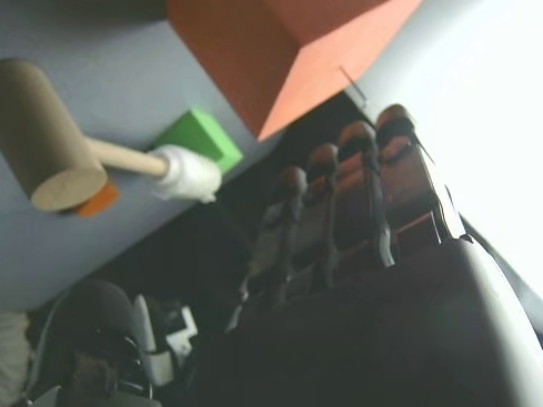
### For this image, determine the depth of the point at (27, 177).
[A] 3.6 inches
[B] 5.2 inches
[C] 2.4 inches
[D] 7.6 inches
D

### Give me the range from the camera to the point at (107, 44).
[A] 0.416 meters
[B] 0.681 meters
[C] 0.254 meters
C

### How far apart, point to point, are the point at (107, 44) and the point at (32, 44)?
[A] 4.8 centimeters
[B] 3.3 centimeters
A

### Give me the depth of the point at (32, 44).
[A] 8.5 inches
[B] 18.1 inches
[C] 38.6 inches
A

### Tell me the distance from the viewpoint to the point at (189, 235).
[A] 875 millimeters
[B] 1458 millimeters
A

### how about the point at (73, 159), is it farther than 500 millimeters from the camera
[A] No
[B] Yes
A

